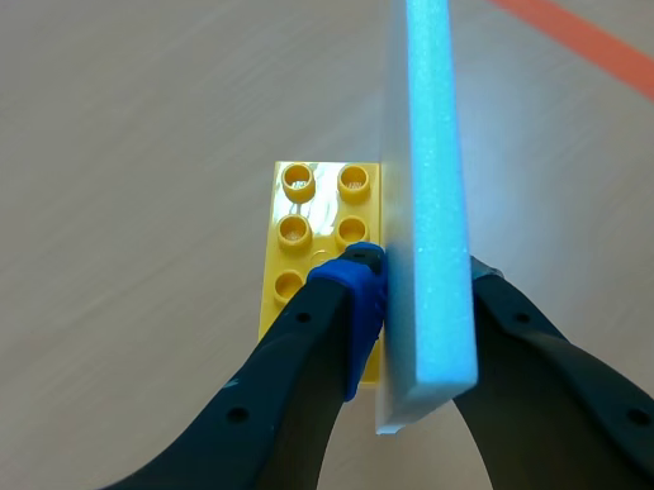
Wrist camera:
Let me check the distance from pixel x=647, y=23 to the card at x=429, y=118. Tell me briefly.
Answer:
Close to 232 millimetres.
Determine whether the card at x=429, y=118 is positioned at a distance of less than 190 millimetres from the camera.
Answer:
yes
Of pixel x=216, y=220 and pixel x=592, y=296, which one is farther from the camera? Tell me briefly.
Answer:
That's pixel x=216, y=220.
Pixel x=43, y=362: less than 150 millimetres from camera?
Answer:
no
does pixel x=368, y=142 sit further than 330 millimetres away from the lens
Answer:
no
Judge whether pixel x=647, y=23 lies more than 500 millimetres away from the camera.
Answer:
no
